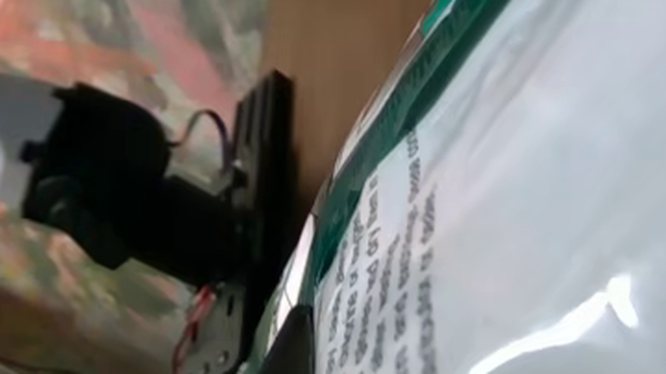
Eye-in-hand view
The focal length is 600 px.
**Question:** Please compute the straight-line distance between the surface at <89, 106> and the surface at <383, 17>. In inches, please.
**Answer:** My estimate is 9.7 in.

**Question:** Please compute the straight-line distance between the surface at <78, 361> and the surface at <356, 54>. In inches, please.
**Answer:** My estimate is 57.7 in.

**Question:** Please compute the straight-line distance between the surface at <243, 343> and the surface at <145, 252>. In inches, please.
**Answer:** My estimate is 3.5 in.

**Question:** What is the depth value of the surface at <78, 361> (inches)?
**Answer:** 64.7 in from the camera.

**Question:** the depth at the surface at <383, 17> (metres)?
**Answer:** About 0.489 m from the camera.

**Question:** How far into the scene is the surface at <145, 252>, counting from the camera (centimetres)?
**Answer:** Close to 39.0 cm.

